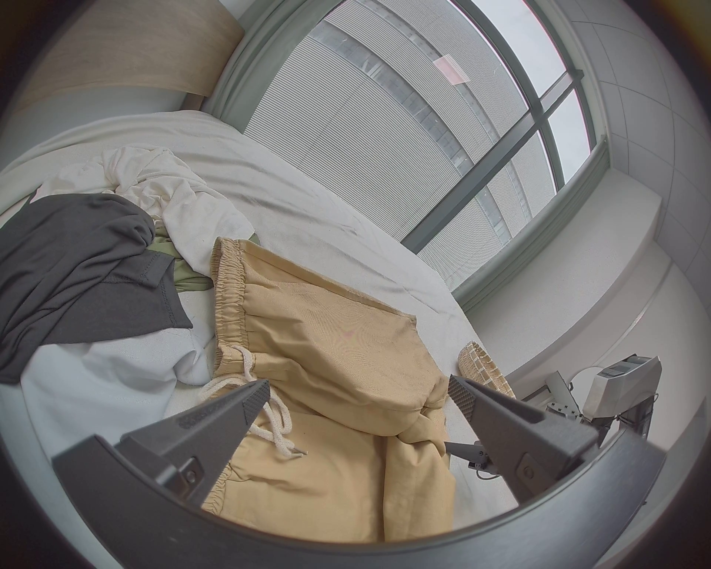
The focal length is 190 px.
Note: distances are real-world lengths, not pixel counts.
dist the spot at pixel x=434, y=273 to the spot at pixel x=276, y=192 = 1.231 m
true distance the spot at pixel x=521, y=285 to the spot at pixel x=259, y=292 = 2.198 m
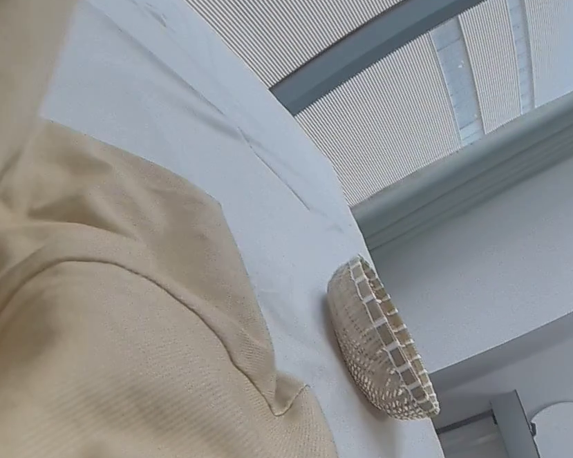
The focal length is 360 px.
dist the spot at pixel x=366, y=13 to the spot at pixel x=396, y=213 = 0.943 m
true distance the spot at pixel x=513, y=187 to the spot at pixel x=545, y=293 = 0.612 m
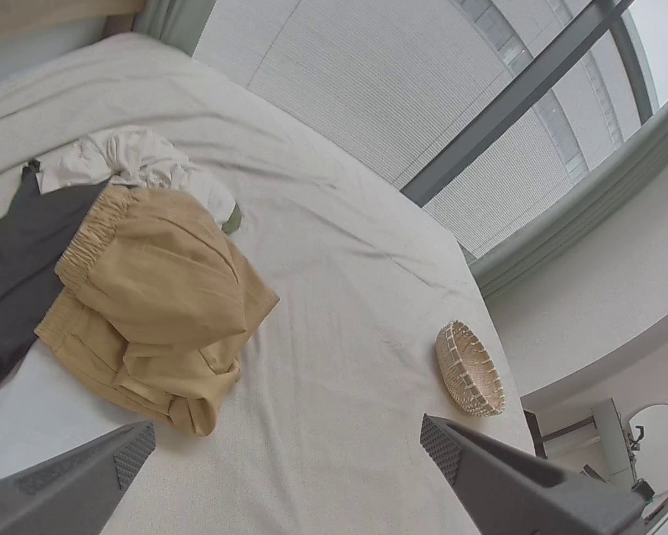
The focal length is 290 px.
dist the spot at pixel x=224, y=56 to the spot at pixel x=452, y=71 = 1.056 m
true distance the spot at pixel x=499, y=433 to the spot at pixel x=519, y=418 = 0.292 m
